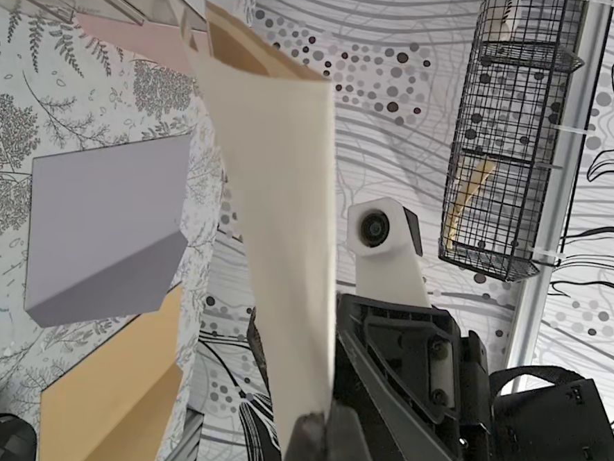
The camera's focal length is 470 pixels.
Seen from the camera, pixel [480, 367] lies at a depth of 239 millimetres.
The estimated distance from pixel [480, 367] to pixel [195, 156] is 420 millimetres.
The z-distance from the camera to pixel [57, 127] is 348 millimetres.
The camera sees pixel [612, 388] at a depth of 652 millimetres.
